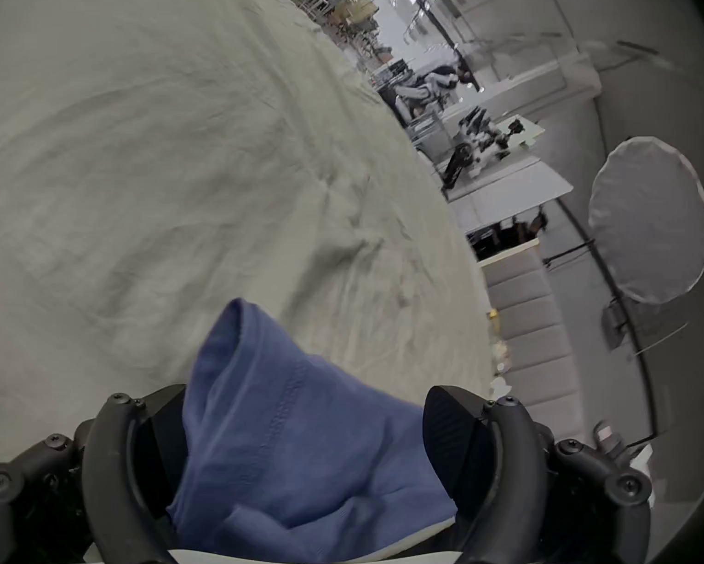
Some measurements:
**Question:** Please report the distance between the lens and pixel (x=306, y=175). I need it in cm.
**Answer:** Its depth is about 19.5 cm.

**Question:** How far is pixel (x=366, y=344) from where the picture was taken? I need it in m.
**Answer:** Looks like 0.198 m.

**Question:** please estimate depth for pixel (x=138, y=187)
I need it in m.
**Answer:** About 0.083 m.

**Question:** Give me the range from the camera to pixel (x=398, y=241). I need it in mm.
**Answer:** 327 mm.

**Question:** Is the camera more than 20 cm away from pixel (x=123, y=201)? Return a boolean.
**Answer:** False

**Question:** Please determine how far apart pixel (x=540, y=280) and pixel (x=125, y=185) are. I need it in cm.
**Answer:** Looks like 146.2 cm.

